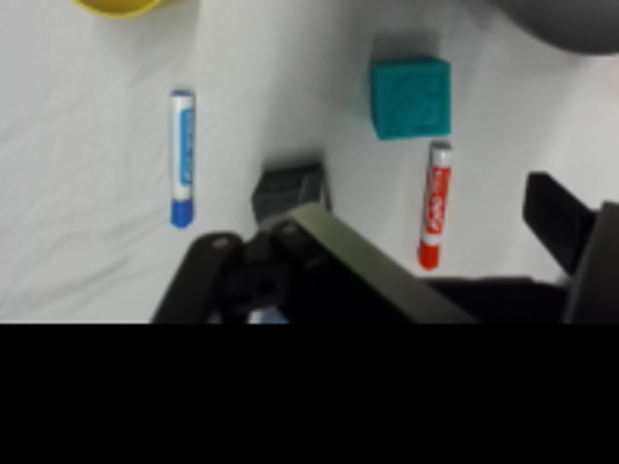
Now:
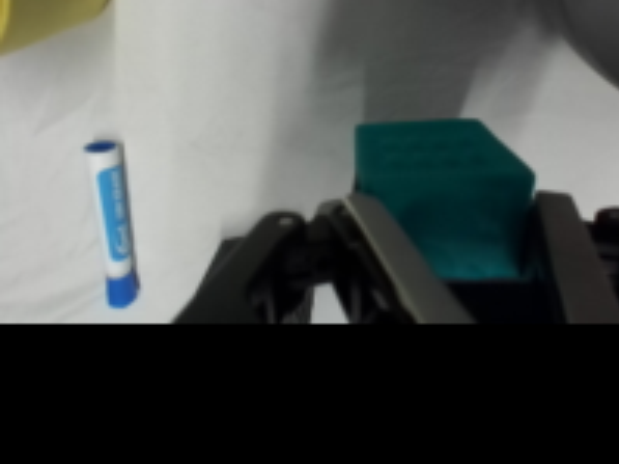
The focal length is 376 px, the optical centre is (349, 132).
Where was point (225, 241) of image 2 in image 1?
[266, 172]
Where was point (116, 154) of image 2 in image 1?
[191, 100]
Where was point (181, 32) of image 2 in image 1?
[247, 11]
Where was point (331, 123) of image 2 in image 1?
[347, 77]
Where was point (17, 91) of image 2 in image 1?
[123, 53]
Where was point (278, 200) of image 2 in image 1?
[307, 138]
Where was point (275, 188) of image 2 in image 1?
[305, 128]
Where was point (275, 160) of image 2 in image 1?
[306, 106]
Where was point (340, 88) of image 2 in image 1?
[355, 52]
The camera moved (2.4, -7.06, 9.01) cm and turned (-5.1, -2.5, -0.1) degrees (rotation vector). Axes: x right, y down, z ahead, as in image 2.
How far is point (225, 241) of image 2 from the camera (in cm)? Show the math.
In image 1: (266, 172)
Lens distortion: small
With the camera's turn undone = (266, 172) rotated by (5.1, 2.5, 0.1) degrees = (283, 138)
Shift in y = 138 - 241 = -103 px
Pixels from centre = 138 - 132 = 6 px
Depth = (focal length * move down - pixels from centre * move ahead) / shift = (376 * (-7.06) - 6 * 9.01) / (-103) = (-2654.56 - 54.06) / (-103) = -2708.62 / (-103) = 26.3 cm
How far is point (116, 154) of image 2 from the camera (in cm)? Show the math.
In image 1: (191, 100)
Lens distortion: small
With the camera's turn undone = (191, 100) rotated by (5.1, 2.5, 0.1) degrees = (208, 67)
Shift in x = 208 - 116 = 92 px
Pixels from centre = 208 - 349 = -141 px
Depth = (focal length * move right - pixels from centre * move ahead) / shift = (376 * 2.4 - (-141) * 9.01) / 92 = (902.4 - (-1270.41)) / 92 = 2172.81 / 92 = 23.6 cm
